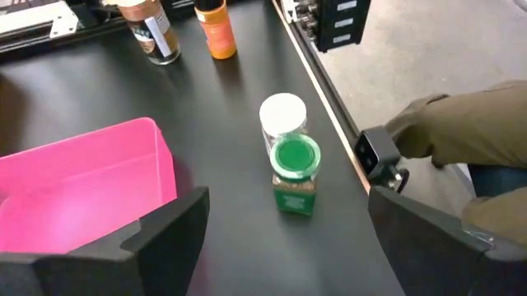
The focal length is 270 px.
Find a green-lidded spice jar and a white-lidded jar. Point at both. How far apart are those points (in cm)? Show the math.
Green-lidded spice jar: at (295, 150), depth ≈ 23.2 cm
White-lidded jar: at (282, 109), depth ≈ 25.7 cm
Offset in the image plane ≈ 4.1 cm
Depth offset = 25.7 - 23.2 = 2.5 cm
Total distance = √(offset in the image plane² + depth offset²) = √(4.1² + 2.5²) = 4.8 cm
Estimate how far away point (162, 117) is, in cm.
40.9
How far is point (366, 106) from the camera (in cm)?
137.1
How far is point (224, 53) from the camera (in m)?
0.45
